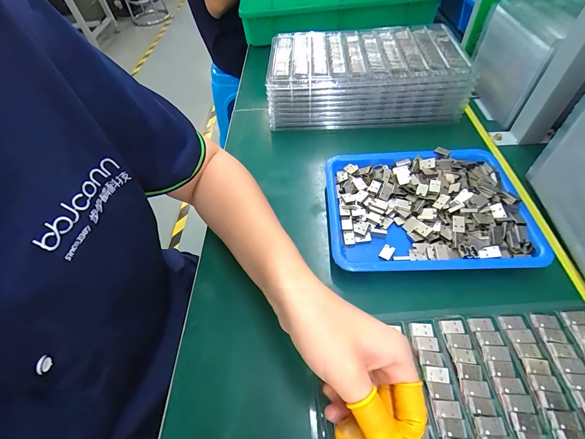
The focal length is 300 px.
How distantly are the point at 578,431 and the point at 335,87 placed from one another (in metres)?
0.437

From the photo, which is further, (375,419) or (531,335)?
(531,335)

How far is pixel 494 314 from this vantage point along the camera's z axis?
0.909ft

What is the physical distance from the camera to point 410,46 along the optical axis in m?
0.462

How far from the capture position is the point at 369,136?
48.1cm

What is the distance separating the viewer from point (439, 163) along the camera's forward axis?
37.1cm

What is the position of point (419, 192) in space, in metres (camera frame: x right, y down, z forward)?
(0.153, -0.032, 0.356)

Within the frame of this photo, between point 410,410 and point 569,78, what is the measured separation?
42.9 cm

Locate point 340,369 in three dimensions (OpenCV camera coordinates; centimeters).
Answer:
(2.8, 8.6, 17.0)

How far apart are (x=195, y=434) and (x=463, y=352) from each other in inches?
9.26

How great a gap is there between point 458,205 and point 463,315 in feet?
0.387

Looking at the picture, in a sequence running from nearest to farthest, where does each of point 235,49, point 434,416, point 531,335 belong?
point 434,416 → point 531,335 → point 235,49

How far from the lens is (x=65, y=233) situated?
197mm

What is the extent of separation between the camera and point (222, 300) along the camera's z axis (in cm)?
31.1

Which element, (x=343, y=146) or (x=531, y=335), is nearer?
(x=531, y=335)

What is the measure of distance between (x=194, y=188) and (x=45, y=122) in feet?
0.528

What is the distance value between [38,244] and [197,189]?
167 mm

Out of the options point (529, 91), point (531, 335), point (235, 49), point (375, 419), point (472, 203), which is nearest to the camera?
point (375, 419)

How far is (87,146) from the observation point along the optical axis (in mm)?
206

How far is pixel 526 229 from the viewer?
0.308m

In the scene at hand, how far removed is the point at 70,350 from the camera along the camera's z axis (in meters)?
0.197

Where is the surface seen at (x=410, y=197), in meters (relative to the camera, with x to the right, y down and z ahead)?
(0.142, -0.026, 0.356)
